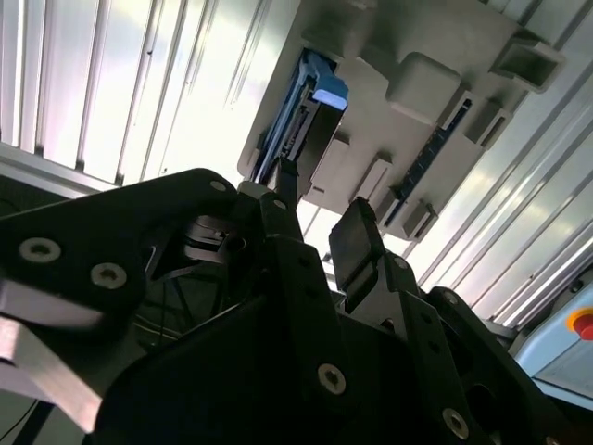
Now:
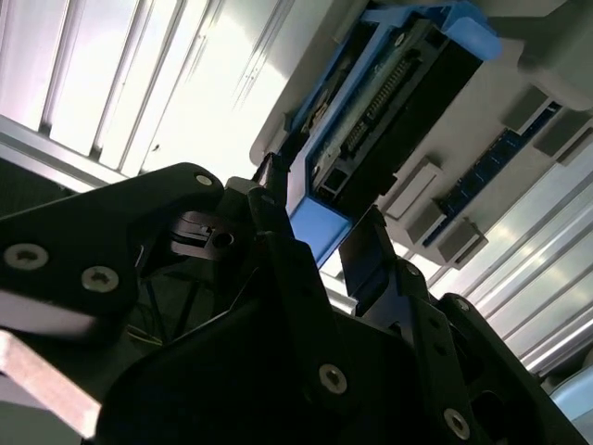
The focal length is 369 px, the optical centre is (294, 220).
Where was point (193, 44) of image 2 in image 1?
[183, 87]
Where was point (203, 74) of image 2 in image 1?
[193, 110]
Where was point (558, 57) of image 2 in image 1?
[402, 92]
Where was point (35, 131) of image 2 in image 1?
[72, 168]
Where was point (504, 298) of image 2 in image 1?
[470, 265]
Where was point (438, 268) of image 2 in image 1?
[407, 245]
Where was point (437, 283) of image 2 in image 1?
[408, 257]
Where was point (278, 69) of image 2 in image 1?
[250, 99]
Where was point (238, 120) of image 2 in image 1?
[225, 142]
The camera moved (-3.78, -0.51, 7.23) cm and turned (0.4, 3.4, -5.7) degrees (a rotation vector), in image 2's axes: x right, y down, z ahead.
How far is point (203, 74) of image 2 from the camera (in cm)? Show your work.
Match in image 1: (193, 110)
Lens distortion: small
Without the rotation = (193, 110) rotated by (-0.4, -3.4, 5.7) degrees = (181, 100)
Shift in y = 100 − 74 = 26 px
Pixels from centre = 100 − 220 = -120 px
Depth = (focal length × move down − pixels from centre × move ahead) / shift = (369 × (-0.51) − (-120) × 7.23) / 26 = (-188.19 − (-867.6)) / 26 = 679.41 / 26 = 26.1 cm
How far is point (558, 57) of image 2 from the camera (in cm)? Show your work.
Match in image 1: (402, 92)
Lens distortion: small
Without the rotation = (402, 92) rotated by (-0.4, -3.4, 5.7) degrees = (390, 107)
Shift in x = 390 − 558 = -168 px
Pixels from centre = 390 − 294 = 96 px
Depth = (focal length × move right − pixels from centre × move ahead) / shift = (369 × (-3.78) − 96 × 7.23) / (-168) = (-1394.82 − 694.08) / (-168) = -2088.9 / (-168) = 12.4 cm
